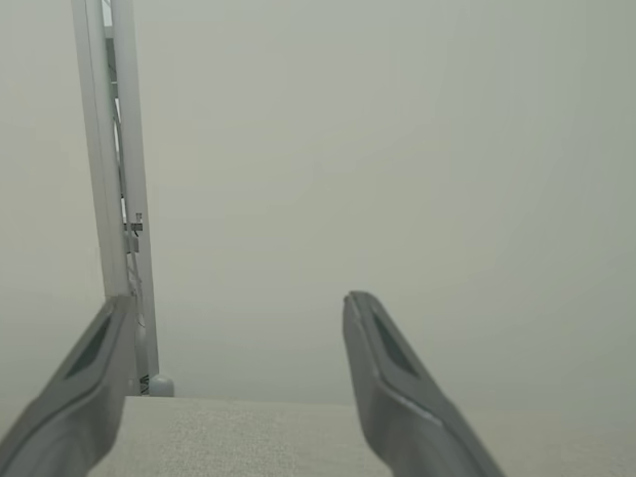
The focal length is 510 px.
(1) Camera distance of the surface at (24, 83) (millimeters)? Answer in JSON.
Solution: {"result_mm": 642}
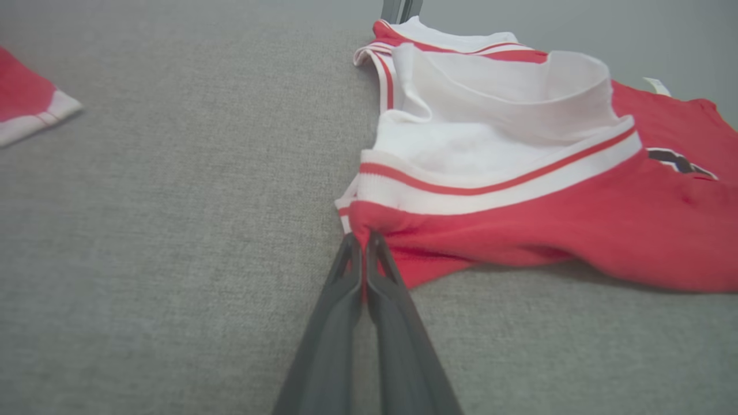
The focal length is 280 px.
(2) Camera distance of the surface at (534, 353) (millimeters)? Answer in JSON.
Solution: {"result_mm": 106}
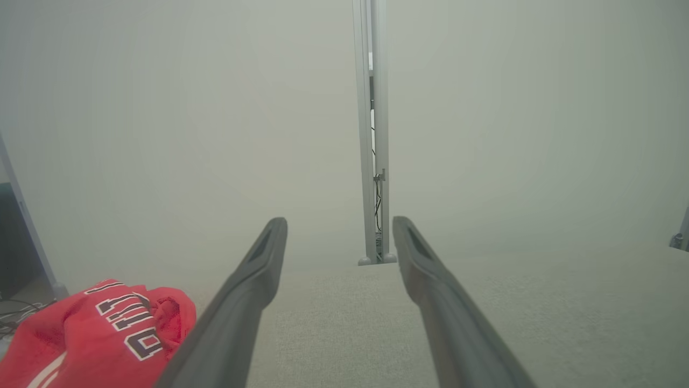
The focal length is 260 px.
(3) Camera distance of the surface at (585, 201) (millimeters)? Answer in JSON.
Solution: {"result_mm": 755}
